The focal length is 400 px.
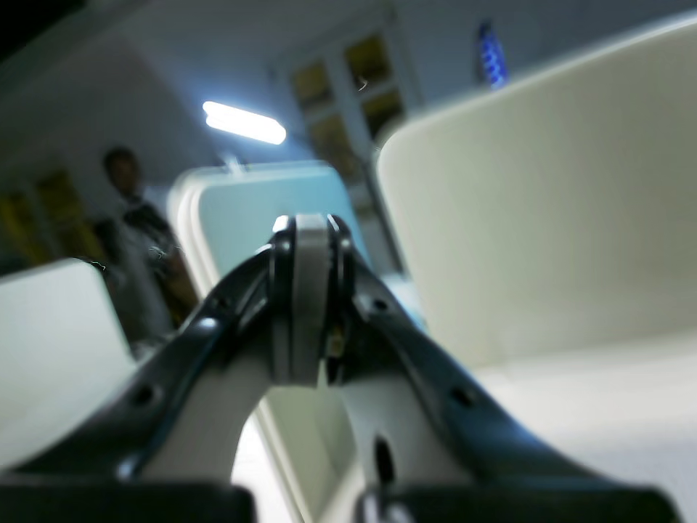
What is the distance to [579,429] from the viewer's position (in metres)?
0.520

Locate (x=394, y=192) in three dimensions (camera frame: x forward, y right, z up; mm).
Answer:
(637, 71, 110)

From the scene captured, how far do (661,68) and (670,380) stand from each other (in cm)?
40.6

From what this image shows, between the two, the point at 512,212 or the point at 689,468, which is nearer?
the point at 689,468

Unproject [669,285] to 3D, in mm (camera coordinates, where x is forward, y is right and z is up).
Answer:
(614, 465, -36)

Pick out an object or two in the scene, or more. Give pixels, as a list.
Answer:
- ceiling light [244,122]

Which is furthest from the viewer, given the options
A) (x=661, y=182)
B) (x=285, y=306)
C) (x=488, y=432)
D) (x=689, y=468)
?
(x=661, y=182)

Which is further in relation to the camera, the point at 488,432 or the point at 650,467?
the point at 650,467

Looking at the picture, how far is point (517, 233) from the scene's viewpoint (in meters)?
0.627

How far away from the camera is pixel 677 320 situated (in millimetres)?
627

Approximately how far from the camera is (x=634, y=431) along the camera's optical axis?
0.487 metres

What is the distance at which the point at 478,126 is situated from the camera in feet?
1.946

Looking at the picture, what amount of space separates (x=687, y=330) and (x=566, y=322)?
164 mm

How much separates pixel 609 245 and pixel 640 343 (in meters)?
0.170

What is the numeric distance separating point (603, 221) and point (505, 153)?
17.1 centimetres

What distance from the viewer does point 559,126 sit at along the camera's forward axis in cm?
57.7

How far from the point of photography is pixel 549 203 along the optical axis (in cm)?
60.7

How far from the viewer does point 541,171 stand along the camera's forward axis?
596 mm
